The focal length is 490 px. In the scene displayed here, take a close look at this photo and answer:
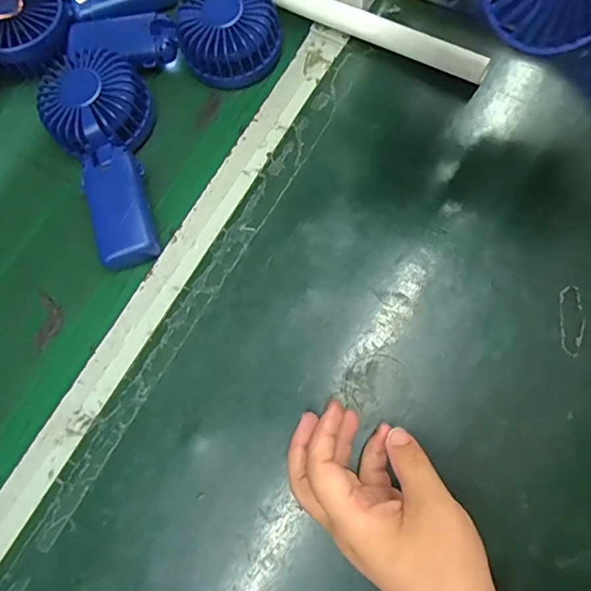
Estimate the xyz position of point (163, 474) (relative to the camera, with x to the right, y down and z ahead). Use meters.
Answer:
(-0.088, 0.119, 0.326)

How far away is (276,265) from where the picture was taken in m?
0.37

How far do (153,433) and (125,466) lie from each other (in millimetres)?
28

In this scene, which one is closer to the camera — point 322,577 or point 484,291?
point 322,577

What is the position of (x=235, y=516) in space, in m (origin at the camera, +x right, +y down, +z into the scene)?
(-0.039, 0.143, 0.317)

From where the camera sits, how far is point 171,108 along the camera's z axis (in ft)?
1.41

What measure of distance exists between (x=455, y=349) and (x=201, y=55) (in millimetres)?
311

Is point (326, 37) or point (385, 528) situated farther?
point (326, 37)

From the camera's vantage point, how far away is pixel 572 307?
1.152 feet

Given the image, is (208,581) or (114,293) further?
(114,293)

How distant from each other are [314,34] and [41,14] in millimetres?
234

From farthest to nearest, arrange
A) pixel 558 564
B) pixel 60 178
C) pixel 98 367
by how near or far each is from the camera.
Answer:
pixel 60 178, pixel 98 367, pixel 558 564

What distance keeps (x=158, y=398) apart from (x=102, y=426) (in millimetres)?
41

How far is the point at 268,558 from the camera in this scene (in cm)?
31.1

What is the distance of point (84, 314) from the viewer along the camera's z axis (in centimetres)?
38.0

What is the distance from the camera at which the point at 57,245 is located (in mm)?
393

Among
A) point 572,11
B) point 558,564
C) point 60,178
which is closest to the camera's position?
point 572,11

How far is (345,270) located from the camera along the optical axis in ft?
1.20

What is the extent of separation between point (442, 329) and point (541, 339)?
0.07 meters

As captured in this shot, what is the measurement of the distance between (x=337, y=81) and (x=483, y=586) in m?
0.37

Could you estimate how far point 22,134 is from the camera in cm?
42.7

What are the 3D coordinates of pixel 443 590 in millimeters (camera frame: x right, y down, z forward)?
(72, 145, 240)

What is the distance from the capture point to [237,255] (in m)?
0.37
